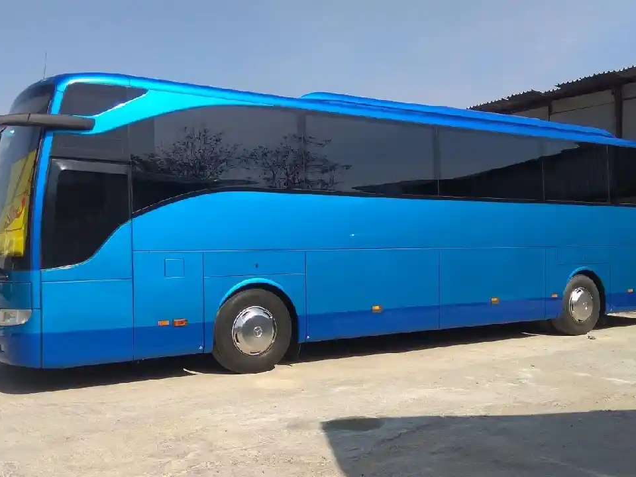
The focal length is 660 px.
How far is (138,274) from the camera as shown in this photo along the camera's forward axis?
7.19 meters

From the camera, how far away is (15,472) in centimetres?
463

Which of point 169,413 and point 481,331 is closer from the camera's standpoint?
point 169,413

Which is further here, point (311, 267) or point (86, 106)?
point (311, 267)

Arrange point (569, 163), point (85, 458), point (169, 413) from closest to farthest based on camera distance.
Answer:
1. point (85, 458)
2. point (169, 413)
3. point (569, 163)

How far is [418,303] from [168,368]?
3.61m

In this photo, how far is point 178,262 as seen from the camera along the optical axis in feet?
24.5

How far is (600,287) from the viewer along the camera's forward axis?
1210 cm

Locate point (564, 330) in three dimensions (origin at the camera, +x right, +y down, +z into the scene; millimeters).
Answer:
(4329, 1626, 11673)

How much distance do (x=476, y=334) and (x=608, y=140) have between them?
14.1 ft

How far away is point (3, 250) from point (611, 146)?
10.2 m

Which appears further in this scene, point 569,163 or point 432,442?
point 569,163

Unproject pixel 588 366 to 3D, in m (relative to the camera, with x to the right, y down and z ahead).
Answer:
(3.56, 1.68, 8.74)

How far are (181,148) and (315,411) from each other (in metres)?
3.30

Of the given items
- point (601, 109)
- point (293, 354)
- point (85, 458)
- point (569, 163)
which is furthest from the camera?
point (601, 109)

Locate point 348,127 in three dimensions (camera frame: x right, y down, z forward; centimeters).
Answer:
(40, -147, 879)

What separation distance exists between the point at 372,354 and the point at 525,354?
2.22 metres

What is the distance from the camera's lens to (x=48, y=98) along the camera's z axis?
22.5 ft

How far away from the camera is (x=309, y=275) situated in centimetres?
850

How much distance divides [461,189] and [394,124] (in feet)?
4.96

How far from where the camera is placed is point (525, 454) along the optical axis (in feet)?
16.7

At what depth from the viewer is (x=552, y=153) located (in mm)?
11161

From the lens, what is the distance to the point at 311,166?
8453 mm
